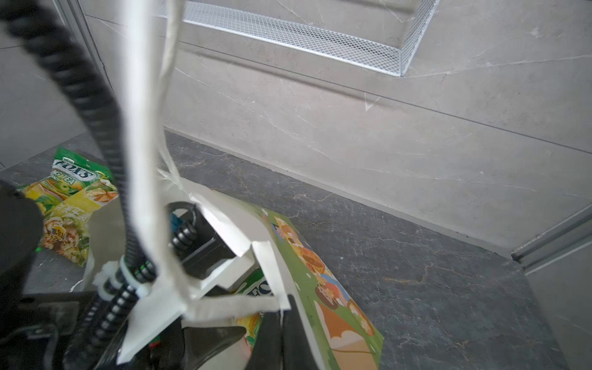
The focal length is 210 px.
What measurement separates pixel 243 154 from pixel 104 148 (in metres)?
0.54

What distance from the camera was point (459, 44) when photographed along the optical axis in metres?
0.32

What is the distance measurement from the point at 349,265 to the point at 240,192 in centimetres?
27.3

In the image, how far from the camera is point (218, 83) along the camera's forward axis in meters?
0.50

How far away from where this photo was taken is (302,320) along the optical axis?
7.5 centimetres

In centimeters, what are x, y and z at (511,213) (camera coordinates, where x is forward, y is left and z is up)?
(43.7, -48.5, -5.6)

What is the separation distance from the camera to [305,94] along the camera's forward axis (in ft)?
1.46

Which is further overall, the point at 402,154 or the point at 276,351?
the point at 402,154

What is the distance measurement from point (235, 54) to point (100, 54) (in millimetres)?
435

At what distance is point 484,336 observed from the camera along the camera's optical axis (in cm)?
34.1

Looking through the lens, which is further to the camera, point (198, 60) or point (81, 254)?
point (198, 60)

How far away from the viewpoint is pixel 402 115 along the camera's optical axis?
402 millimetres

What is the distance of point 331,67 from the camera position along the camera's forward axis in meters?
0.40

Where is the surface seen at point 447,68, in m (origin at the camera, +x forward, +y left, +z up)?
(0.338, -0.270, 0.178)

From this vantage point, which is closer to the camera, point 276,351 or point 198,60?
point 276,351

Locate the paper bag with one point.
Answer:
(307, 256)

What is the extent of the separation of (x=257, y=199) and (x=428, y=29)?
1.357 feet

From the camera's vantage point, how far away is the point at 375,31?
343 millimetres
